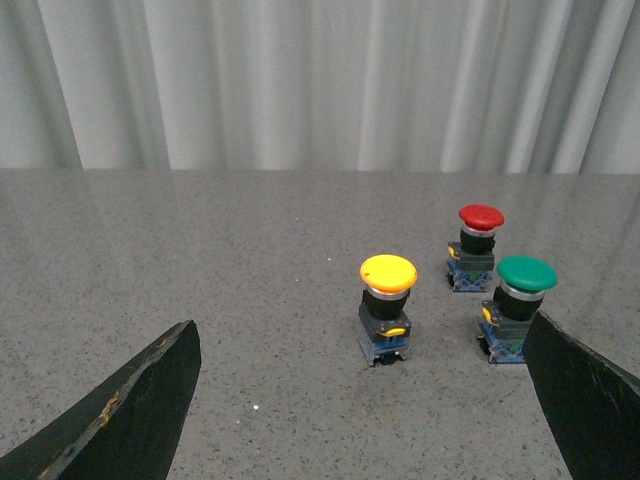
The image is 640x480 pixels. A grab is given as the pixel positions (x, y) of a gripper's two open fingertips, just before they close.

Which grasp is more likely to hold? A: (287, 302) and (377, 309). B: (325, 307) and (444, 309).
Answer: B

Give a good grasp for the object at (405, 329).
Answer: [[343, 301], [426, 311]]

